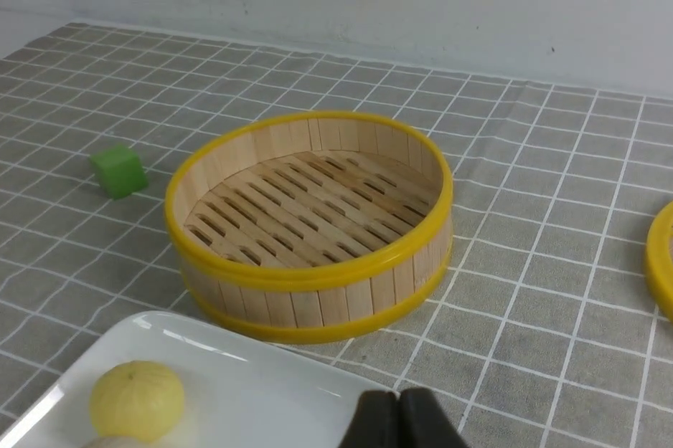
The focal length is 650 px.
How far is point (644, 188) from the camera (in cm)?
59.4
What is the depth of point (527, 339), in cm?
46.4
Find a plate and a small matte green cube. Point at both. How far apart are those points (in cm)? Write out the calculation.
Plate: at (271, 400), depth ≈ 42.8 cm
Small matte green cube: at (118, 170), depth ≈ 61.5 cm
Gap across the image ≈ 24.9 cm
Depth gap = 61.5 - 42.8 = 18.7 cm
Distance = sqrt(gap across the image^2 + depth gap^2) = sqrt(24.9^2 + 18.7^2) = 31.1 cm
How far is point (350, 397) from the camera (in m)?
0.414
